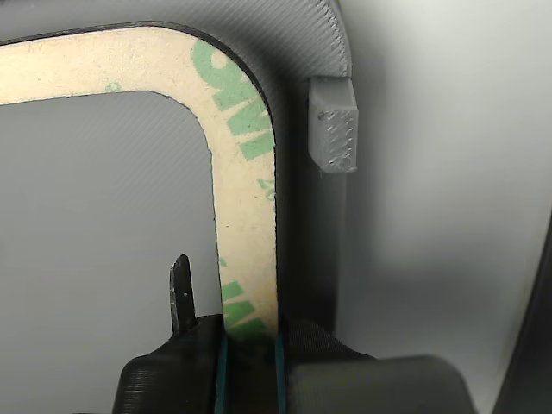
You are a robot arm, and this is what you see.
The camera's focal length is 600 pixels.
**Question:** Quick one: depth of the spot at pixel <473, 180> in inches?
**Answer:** 7.3 inches.

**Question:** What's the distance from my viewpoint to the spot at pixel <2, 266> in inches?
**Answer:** 6.3 inches.

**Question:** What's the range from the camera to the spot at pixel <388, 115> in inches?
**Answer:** 6.9 inches.

